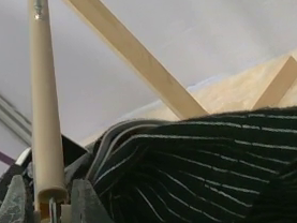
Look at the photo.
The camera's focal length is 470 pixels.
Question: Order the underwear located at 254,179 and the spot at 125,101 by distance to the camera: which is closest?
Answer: The underwear located at 254,179

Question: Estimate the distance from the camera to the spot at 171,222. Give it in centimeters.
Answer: 17.0 cm

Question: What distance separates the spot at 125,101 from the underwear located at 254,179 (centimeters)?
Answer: 64.7 cm

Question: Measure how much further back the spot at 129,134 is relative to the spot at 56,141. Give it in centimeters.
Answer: 2.2 cm

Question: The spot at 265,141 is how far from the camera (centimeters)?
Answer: 16.7 cm

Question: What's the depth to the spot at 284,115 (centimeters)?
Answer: 16.6 cm

